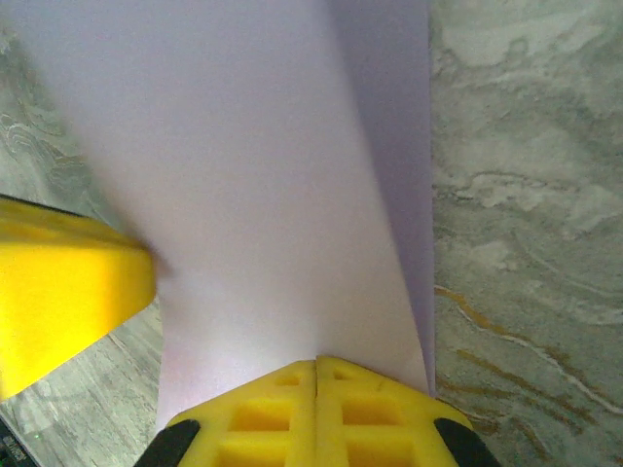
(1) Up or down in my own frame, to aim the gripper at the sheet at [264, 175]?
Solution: Up
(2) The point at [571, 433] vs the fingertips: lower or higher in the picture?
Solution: Lower
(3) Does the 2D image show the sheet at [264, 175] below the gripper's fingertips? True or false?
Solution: False
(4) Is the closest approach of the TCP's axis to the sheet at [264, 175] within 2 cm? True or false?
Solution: False
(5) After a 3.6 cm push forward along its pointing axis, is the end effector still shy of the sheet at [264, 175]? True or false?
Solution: False
